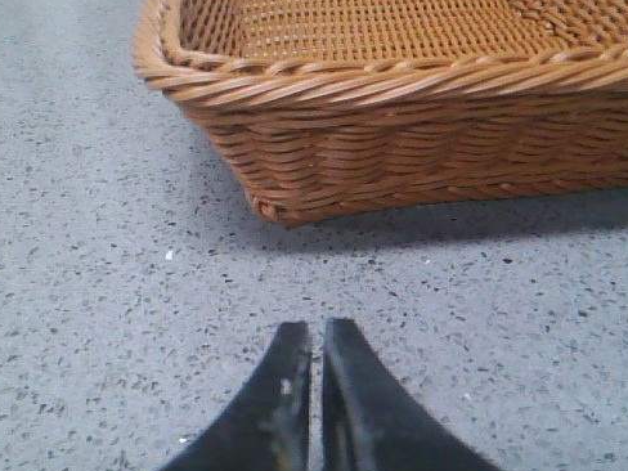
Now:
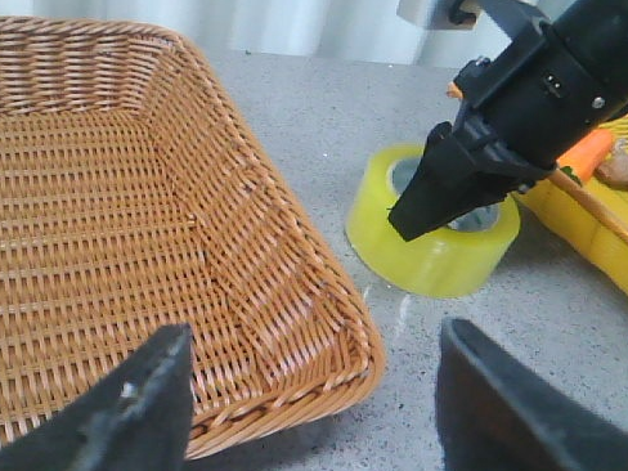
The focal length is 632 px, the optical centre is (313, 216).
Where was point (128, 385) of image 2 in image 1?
on the gripper
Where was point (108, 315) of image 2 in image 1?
hidden
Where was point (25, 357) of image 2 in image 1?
hidden
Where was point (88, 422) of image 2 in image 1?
on the gripper
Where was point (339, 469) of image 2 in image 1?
out of view
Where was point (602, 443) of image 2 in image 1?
on the gripper
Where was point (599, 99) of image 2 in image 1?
moved
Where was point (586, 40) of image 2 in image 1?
moved
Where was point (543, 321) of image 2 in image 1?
out of view
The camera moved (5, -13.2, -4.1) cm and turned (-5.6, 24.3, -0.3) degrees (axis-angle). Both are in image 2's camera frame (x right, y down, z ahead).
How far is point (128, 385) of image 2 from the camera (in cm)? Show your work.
Match in image 1: it moves with the camera, so can't triangulate
Depth ≈ 8.5 cm
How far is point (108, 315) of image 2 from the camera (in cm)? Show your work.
Match in image 1: hidden, so can't triangulate
Depth ≈ 31.5 cm
